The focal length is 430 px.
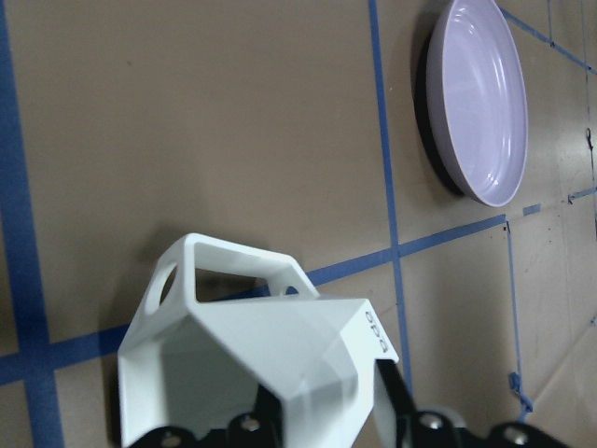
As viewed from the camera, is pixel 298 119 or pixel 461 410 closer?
pixel 298 119

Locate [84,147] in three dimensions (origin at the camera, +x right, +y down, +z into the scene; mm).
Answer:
(-86, -30, 171)

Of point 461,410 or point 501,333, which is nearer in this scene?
point 461,410

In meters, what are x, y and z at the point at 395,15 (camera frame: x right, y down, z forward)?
(0.073, -0.162, 0.337)

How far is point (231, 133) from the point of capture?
22.2cm

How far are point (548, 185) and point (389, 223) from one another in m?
0.411

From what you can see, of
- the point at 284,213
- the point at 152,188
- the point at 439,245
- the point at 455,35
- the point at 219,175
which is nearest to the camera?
the point at 152,188

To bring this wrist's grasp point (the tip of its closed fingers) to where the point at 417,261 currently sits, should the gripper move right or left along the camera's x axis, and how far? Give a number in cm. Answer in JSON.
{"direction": "right", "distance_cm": 8.1}

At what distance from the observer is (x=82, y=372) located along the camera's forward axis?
0.547ft

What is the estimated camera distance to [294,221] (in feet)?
0.825

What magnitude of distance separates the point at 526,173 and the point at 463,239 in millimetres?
206

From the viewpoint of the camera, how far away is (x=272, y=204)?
240mm

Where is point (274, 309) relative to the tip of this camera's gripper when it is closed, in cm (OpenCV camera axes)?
(-2.2, -2.6, 0.3)

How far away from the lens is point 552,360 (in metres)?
0.602

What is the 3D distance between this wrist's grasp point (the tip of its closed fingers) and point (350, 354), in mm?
12

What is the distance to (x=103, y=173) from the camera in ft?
0.575

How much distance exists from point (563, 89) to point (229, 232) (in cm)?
70.5

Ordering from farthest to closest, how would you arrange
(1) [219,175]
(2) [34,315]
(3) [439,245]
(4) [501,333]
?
1. (4) [501,333]
2. (3) [439,245]
3. (1) [219,175]
4. (2) [34,315]

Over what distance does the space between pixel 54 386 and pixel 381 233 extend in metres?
0.221

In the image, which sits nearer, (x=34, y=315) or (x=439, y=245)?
(x=34, y=315)

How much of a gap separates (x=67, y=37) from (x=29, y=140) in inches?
1.73

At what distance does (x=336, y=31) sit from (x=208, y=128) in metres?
0.128

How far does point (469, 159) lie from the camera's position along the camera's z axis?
16.44 inches

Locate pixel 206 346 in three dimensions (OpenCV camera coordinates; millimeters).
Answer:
(-36, 47, 163)

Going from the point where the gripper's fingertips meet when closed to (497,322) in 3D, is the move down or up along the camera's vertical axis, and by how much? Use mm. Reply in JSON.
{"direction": "down", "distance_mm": 48}

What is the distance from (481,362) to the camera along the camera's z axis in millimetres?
431

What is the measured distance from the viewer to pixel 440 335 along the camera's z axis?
373 millimetres
